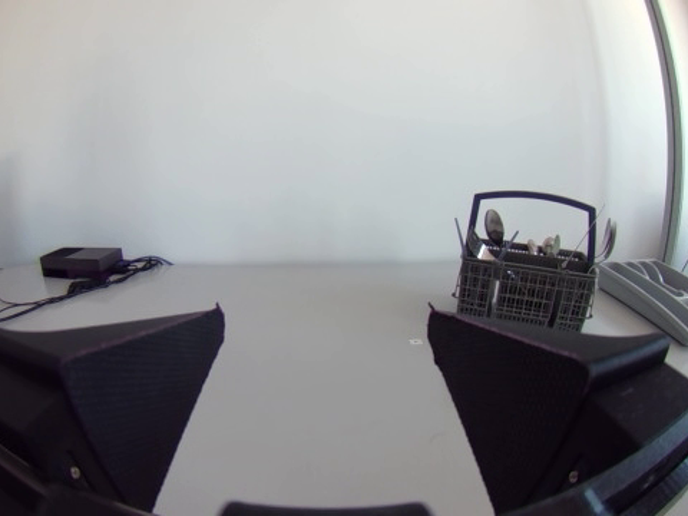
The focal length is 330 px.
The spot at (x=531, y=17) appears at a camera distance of 65.6 centimetres.
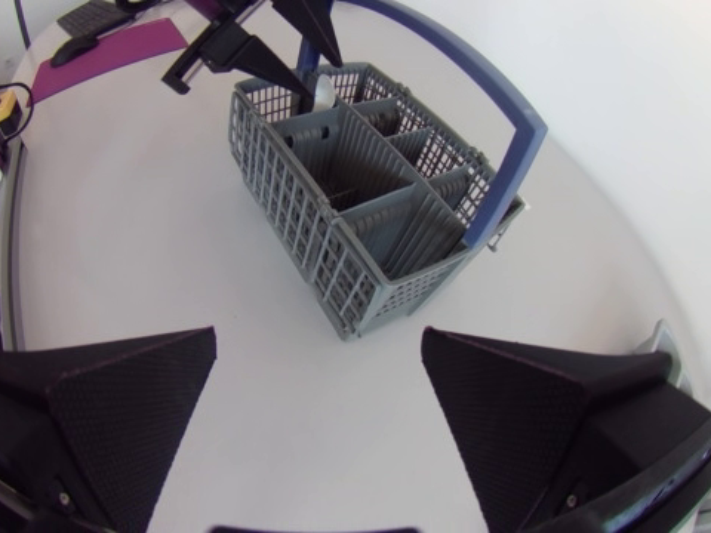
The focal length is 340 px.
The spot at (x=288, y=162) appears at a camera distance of 21.8 centimetres.
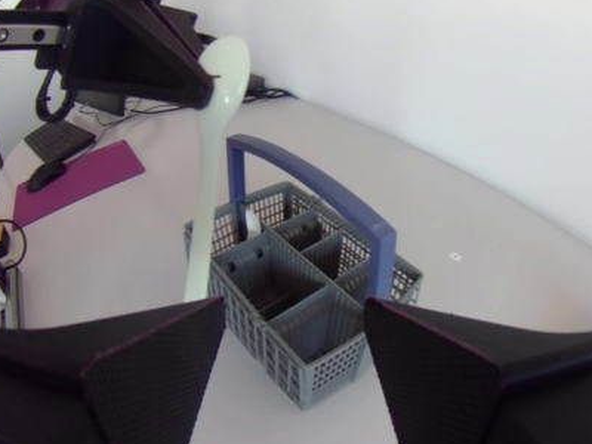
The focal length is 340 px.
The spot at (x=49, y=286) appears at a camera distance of 43.3 centimetres.
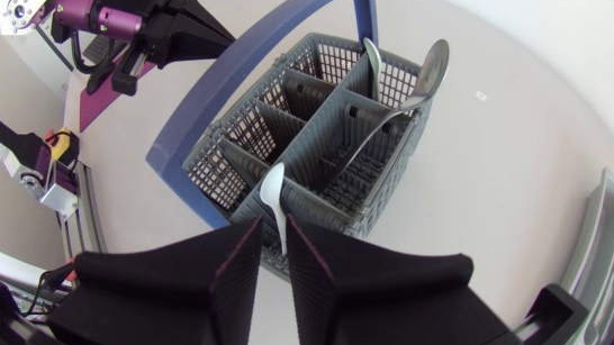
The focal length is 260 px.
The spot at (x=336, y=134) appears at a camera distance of 25.8 centimetres.
